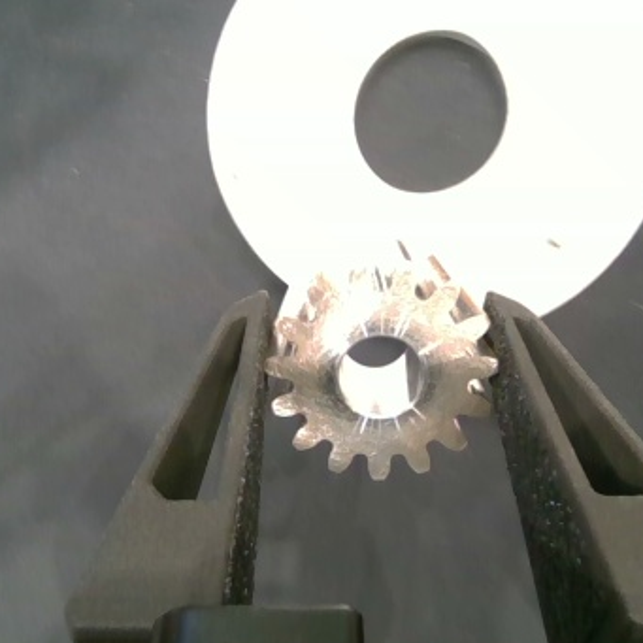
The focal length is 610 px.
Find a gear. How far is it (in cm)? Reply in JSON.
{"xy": [395, 304], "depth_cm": 10.5}
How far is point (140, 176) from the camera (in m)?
0.20
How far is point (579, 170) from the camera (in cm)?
17.9
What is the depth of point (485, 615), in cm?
20.4
